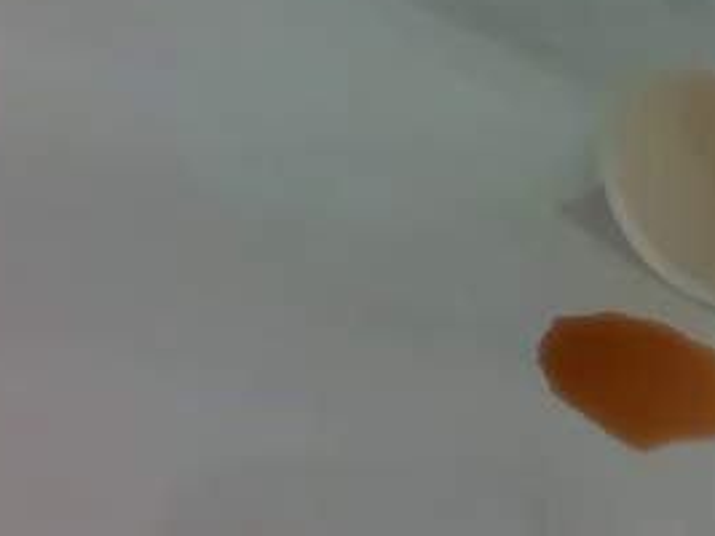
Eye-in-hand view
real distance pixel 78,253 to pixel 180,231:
1.1 inches
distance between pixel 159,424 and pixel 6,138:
5.0 inches
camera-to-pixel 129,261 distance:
18.6 inches
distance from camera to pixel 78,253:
18.7 inches
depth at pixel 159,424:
16.9 inches
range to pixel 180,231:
19.0 inches
